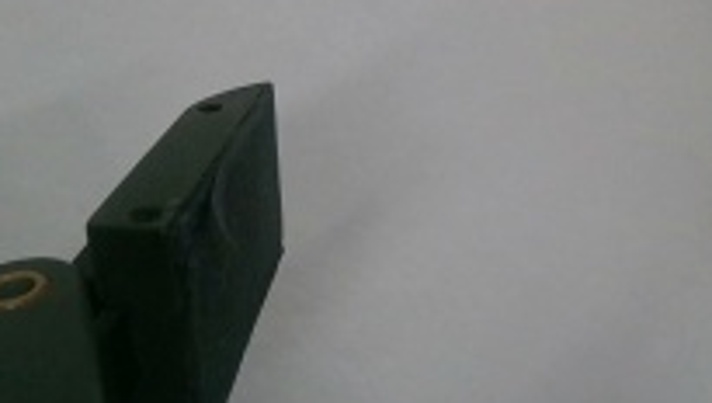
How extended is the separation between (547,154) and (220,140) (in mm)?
116

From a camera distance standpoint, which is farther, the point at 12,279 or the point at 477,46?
the point at 477,46

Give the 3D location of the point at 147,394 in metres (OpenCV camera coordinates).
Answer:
(-0.020, 0.018, 0.077)

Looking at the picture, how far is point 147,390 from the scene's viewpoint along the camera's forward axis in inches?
3.02

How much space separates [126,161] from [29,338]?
0.286 feet

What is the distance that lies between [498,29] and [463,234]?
60mm

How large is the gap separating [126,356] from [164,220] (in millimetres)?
14

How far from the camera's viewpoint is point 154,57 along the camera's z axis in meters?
0.159

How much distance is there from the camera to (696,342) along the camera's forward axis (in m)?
0.177

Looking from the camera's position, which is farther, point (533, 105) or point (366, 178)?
point (533, 105)

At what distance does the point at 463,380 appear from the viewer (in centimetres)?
15.5

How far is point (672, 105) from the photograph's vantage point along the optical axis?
0.670ft

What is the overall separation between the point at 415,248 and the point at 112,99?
0.069 m

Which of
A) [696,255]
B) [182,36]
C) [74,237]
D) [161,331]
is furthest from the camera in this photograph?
[696,255]

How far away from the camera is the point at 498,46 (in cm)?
19.1

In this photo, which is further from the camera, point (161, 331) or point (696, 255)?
point (696, 255)

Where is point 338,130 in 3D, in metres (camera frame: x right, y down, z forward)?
(-0.003, -0.016, 0.167)

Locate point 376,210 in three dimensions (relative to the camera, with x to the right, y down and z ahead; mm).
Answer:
(5, 2, 163)

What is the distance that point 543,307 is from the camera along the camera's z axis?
0.549 feet

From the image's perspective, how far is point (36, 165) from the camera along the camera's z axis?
0.472 ft

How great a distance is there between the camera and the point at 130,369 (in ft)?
0.249

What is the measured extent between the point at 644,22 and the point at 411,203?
0.102 m

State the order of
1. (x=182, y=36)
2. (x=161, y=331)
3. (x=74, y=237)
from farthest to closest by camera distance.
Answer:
1. (x=182, y=36)
2. (x=74, y=237)
3. (x=161, y=331)
